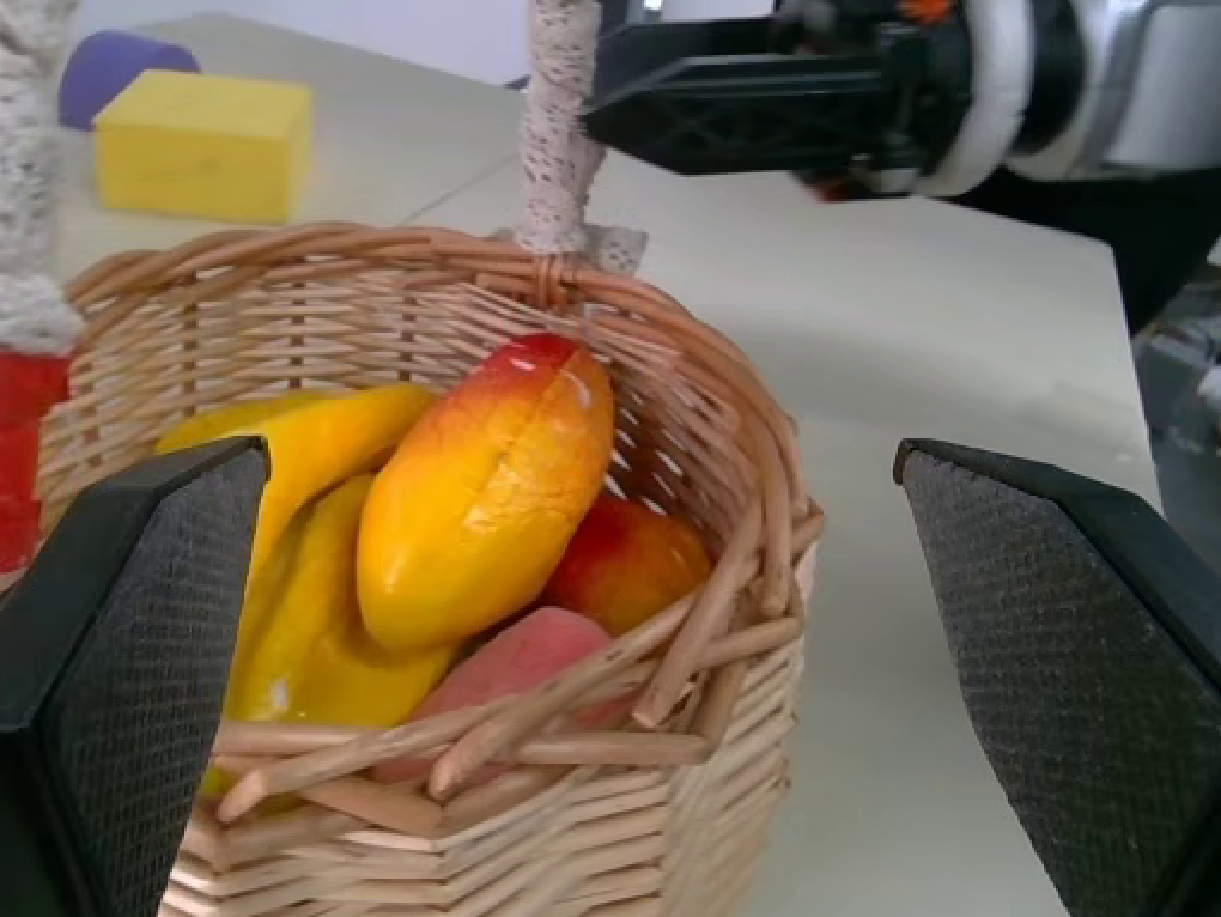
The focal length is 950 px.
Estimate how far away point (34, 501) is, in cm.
12.2
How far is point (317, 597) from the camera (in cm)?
21.9
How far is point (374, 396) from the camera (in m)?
0.271
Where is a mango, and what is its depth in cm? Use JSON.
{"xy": [484, 489], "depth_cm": 21.1}
